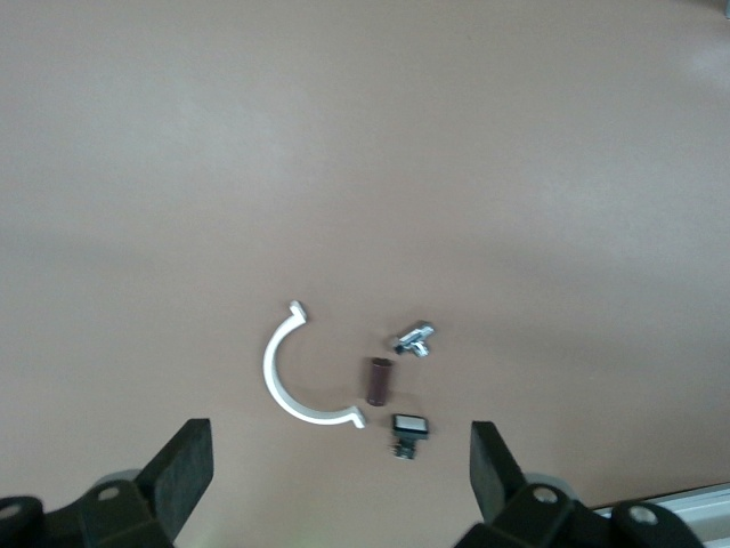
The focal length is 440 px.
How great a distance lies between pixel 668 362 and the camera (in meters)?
0.622

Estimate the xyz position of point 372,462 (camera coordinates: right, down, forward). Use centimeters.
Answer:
(0.6, 27.3, 65.4)

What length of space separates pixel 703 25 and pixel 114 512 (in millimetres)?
735

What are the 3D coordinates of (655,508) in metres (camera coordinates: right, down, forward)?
(0.064, 0.051, 0.098)

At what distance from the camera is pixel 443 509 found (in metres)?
0.669

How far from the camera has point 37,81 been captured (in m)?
0.553

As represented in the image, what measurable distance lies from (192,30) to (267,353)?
42.1cm

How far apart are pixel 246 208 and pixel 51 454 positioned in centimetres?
47.9

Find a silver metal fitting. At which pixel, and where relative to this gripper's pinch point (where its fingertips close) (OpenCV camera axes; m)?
(413, 339), offset (0.071, 0.020, 0.436)

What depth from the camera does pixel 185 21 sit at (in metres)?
0.539

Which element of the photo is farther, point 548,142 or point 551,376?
point 551,376

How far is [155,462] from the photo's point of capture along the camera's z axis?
0.121 m

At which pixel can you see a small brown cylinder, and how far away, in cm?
(376,381), 60.5 cm

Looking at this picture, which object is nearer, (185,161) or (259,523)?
(185,161)

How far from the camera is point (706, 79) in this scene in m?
0.550

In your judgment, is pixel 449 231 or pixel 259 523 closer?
pixel 449 231

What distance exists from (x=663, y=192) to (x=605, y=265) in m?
0.118

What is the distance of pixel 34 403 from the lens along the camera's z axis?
63.8 cm

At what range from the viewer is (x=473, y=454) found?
15.3cm

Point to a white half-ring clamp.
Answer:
(273, 380)
